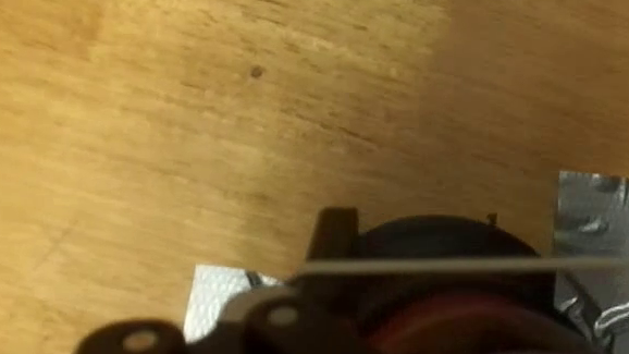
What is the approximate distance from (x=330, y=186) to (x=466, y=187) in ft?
0.153

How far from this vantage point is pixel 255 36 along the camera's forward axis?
0.273 m

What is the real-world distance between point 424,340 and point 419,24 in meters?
0.126

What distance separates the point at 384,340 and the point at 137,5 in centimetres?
14.7

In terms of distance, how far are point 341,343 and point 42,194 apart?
19.2 centimetres

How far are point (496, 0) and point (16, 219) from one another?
0.176 m

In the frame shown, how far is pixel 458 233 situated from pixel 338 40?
77mm

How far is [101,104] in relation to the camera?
0.276m

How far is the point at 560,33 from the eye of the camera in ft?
0.882

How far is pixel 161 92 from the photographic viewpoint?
27.5 centimetres

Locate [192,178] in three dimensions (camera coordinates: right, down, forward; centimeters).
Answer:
(-4.0, 0.0, 27.5)

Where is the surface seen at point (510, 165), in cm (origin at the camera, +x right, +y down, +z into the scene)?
(6.8, -0.4, 27.1)

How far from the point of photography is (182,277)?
0.277 meters

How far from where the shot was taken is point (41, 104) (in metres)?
0.277

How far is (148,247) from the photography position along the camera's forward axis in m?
0.277

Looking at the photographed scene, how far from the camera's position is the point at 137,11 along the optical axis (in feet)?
0.901

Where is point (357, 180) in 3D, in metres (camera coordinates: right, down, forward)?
(0.015, 0.001, 0.273)

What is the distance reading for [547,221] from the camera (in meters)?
0.271
